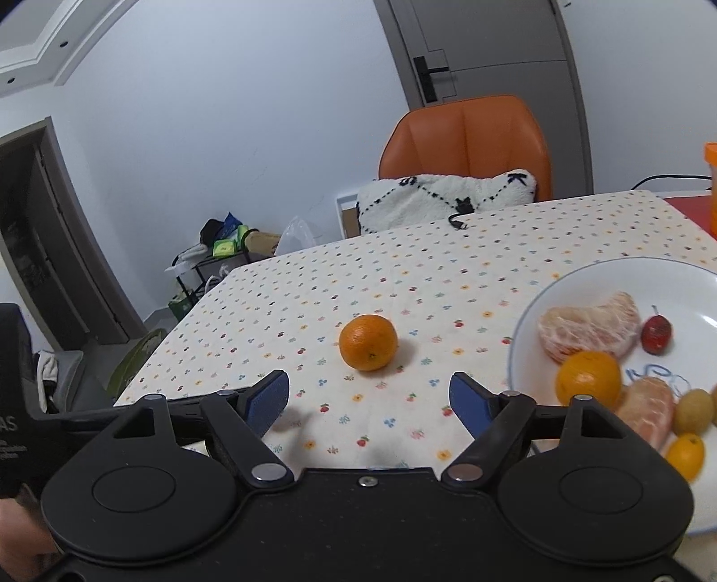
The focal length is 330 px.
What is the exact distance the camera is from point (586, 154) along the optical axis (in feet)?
4.388

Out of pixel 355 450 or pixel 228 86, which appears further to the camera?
pixel 228 86

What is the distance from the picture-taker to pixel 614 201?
0.362 meters

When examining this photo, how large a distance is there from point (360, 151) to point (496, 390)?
1.607m

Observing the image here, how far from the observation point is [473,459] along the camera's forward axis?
61 mm

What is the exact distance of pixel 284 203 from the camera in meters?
1.796

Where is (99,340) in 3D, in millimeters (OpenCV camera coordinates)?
(-2639, 422, 2485)

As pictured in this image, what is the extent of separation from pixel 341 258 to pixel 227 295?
0.184 metres

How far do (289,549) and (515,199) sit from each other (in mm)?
770

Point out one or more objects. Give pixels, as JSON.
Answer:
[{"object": "plate", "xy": [699, 286]}]

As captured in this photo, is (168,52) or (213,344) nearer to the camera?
(213,344)

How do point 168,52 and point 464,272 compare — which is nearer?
point 464,272

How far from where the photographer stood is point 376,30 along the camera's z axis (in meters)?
1.226

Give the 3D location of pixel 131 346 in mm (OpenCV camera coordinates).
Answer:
(-2002, 420, 2292)

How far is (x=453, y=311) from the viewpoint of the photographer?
0.284 meters

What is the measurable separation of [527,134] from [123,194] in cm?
251.3

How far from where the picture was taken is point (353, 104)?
145.9 centimetres

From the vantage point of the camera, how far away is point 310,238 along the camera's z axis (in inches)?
63.79
